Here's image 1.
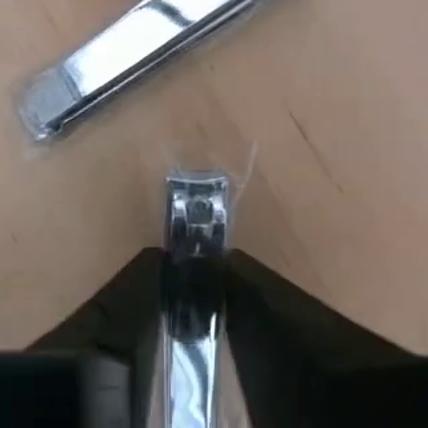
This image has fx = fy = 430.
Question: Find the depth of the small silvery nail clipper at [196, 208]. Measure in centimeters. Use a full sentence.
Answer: The range from the camera to the small silvery nail clipper at [196, 208] is 9.7 centimetres.

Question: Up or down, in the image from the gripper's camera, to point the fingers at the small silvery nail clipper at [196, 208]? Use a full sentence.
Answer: In the wrist camera image, pointing straight at the small silvery nail clipper at [196, 208] requires the gripper to move up.

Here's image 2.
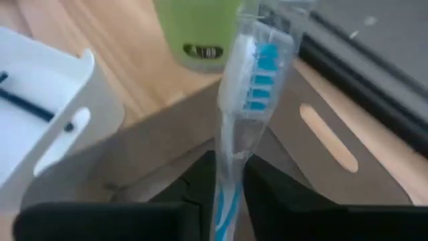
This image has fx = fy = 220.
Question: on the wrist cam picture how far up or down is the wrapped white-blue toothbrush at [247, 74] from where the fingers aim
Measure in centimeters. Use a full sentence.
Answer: To line the gripper up with the wrapped white-blue toothbrush at [247, 74] in its own frame, it must move 4.3 centimetres up.

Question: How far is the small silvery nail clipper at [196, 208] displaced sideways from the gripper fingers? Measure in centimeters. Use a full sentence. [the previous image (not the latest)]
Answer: Taken left-right from the claw, the small silvery nail clipper at [196, 208] is located 0.2 centimetres left.

